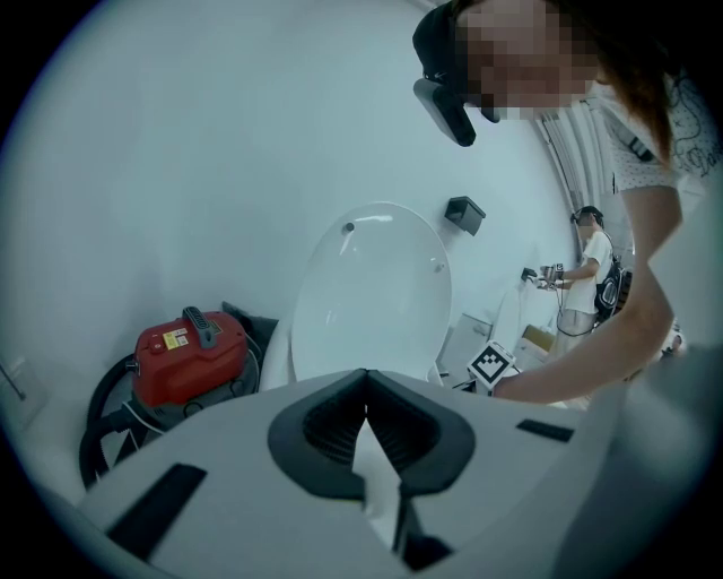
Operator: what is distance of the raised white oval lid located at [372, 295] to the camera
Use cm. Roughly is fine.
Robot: 34 cm
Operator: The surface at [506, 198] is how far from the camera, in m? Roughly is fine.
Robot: 0.87 m
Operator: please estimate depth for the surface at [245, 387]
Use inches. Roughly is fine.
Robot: 13 in
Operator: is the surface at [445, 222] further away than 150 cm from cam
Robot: no
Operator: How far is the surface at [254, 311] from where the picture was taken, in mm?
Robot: 576 mm
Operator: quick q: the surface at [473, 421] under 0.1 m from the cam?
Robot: yes
